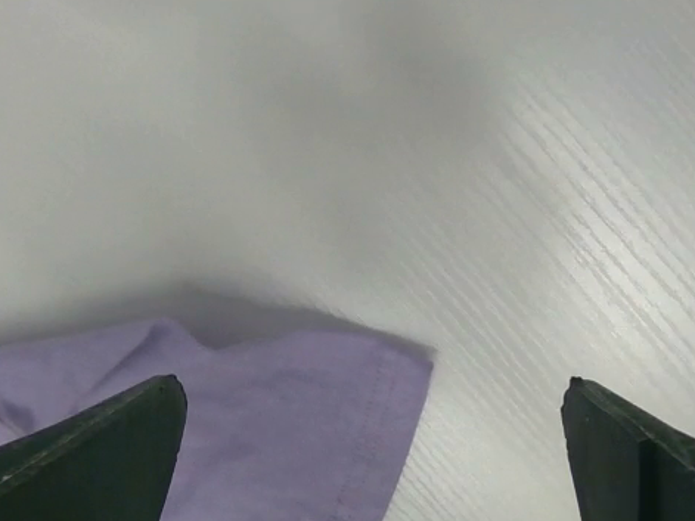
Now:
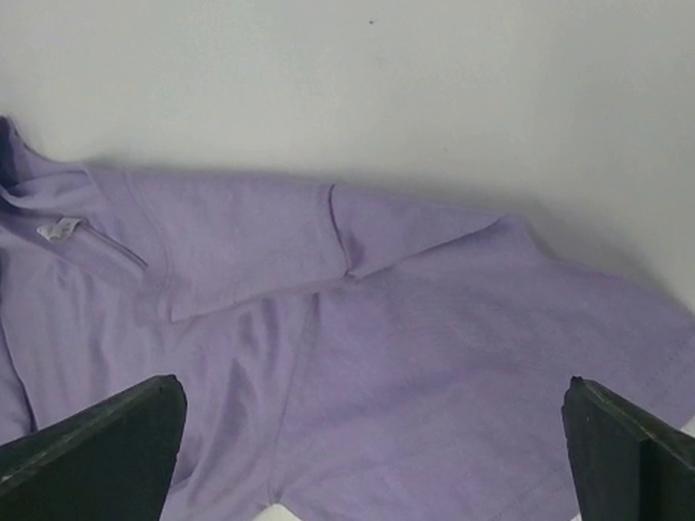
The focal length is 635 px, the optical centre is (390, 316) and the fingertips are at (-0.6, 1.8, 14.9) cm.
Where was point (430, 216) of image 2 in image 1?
[81, 350]
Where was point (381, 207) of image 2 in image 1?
[23, 361]
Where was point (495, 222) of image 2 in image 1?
[151, 330]
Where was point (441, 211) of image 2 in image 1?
[92, 341]
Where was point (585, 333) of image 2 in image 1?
[293, 388]
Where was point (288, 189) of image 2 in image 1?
out of view
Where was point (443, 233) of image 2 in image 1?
[105, 362]
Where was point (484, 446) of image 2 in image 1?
out of view
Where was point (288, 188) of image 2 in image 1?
out of view
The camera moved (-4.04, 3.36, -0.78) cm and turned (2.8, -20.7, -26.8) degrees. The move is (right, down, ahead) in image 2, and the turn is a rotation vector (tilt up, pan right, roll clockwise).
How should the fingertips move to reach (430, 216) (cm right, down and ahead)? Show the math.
In image 1: (81, 350)
Lens distortion: small
Without the rotation = (81, 350) rotated by (-2.8, 20.7, 26.8) degrees = (333, 296)
Parallax in x = 333 - 430 = -97 px
Pixels from centre = 333 - 390 = -57 px
Depth = (focal length · move right - pixels from centre · move ahead) / parallax = (635 · (-4.04) - (-57) · (-0.78)) / (-97) = (-2565.4 - 44.46) / (-97) = -2609.86 / (-97) = 26.9 cm
Right of the camera = (x - centre x) · depth / focal length = (430 - 390) · 26.9 / 635 = 1.7 cm
Down from the camera = (y - centre y) · depth / focal length = (216 - 316) · 26.9 / 635 = -4.2 cm
Offset = (right, down, depth) - fingertips = (1.7, -4.2, 26.9) - (-0.6, 1.8, 14.9) = (2.3, -6.0, 12.0) cm
Would the fingertips close on that exact spot? no
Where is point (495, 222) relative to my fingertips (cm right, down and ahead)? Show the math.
In image 1: (151, 330)
Lens distortion: small
Without the rotation = (151, 330) rotated by (-2.8, 20.7, 26.8) degrees = (394, 307)
Parallax in x = 394 - 495 = -101 px
Pixels from centre = 394 - 390 = 4 px
Depth = (focal length · move right - pixels from centre · move ahead) / parallax = (635 · (-4.04) - 4 · (-0.78)) / (-101) = (-2565.4 - (-3.12)) / (-101) = -2562.28 / (-101) = 25.4 cm
Right of the camera = (x - centre x) · depth / focal length = (495 - 390) · 25.4 / 635 = 4.2 cm
Down from the camera = (y - centre y) · depth / focal length = (222 - 316) · 25.4 / 635 = -3.8 cm
Offset = (right, down, depth) - fingertips = (4.2, -3.8, 25.4) - (-0.6, 1.8, 14.9) = (4.8, -5.6, 10.5) cm
Would the fingertips close on that exact spot? no
